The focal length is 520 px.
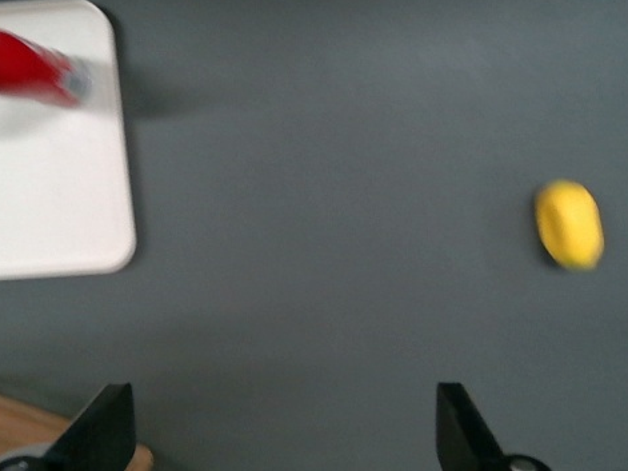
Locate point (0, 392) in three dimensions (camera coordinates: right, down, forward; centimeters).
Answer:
(-33.1, 16.6, 54.3)

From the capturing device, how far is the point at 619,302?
0.53 metres

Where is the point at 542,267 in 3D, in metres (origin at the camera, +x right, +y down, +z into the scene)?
(0.233, 0.032, 0.526)

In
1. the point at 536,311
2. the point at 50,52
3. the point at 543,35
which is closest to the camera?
the point at 50,52

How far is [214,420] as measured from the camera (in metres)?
0.55

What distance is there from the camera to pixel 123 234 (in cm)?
51.9

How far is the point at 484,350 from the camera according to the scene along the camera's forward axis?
53.7cm

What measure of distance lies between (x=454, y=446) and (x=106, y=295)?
1.571 feet

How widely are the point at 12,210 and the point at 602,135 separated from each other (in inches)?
23.58

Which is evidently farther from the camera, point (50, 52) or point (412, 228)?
point (412, 228)

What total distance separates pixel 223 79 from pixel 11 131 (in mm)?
220

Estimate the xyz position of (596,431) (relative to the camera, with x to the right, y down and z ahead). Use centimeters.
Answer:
(29.9, 20.8, 54.9)

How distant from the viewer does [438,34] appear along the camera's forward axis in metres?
0.50

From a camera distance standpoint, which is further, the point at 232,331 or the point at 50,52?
the point at 232,331

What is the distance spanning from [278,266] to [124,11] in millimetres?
293

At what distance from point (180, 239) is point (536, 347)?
0.38 meters

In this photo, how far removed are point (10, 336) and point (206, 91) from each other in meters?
0.33

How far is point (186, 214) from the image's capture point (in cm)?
51.8

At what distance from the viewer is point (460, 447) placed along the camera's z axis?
112 millimetres

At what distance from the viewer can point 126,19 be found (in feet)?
1.62

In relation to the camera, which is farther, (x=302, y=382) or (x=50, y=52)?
(x=302, y=382)

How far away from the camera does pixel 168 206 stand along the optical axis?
0.52m

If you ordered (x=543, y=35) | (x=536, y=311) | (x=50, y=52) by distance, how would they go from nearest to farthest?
1. (x=50, y=52)
2. (x=543, y=35)
3. (x=536, y=311)
